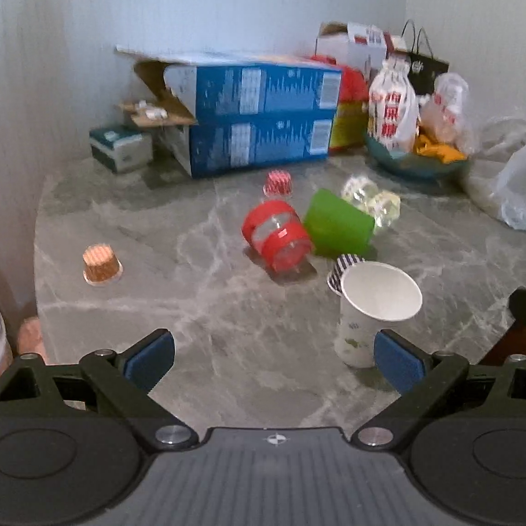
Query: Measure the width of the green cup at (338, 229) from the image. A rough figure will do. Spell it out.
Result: Eight centimetres
